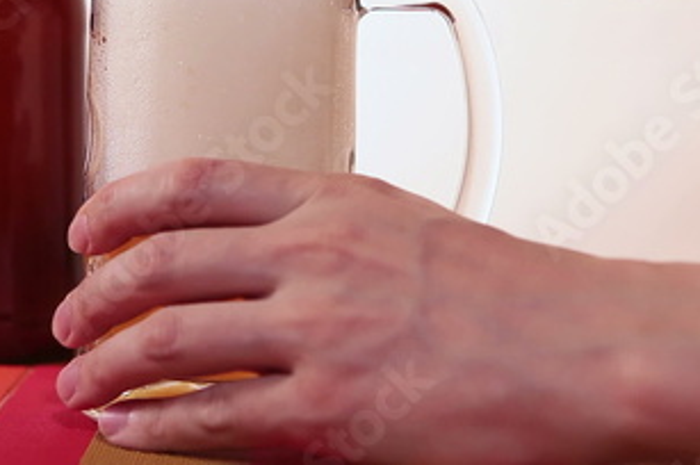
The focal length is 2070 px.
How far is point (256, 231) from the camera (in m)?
0.607
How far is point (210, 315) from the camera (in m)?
0.600
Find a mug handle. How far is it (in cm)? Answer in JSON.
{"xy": [473, 69], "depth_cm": 72.6}
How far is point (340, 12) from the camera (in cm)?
67.9
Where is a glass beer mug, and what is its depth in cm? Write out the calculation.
Pixel: (251, 39)
Edge pixels: (92, 3), (498, 90)
Span in pixels = √((498 - 92)² + (90 - 3)²) = 415 px
Actual span ≈ 13.2 cm
Distance = focal length × actual span / span in pixels = 2070 × 13.2 / 415 = 65.8 cm
